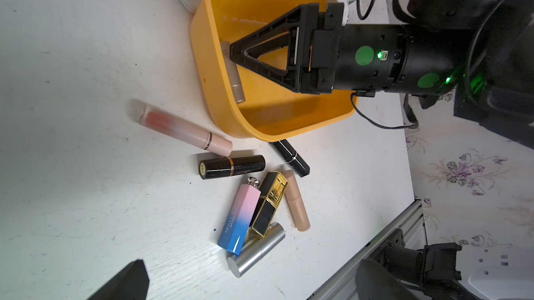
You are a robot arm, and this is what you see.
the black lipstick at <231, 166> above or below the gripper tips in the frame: Above.
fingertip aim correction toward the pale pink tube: Left 6.9 centimetres, up 1.6 centimetres.
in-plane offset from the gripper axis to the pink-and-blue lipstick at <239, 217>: Left 2.0 centimetres, down 7.4 centimetres.
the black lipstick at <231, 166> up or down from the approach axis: Down.
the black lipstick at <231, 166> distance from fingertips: 14.0 centimetres.
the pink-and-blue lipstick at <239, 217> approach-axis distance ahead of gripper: 11.2 centimetres.
